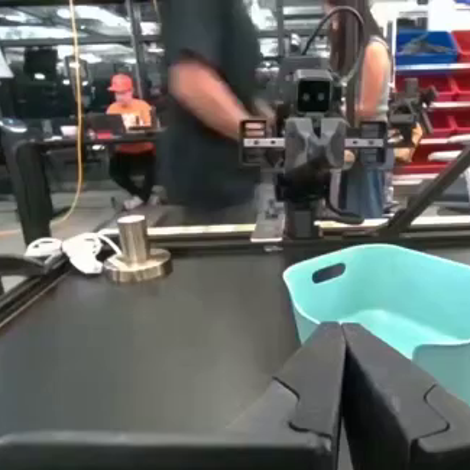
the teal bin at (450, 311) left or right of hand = right
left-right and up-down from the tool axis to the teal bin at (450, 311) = 153 millimeters right, 166 millimeters down
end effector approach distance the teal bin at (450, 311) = 368 millimeters
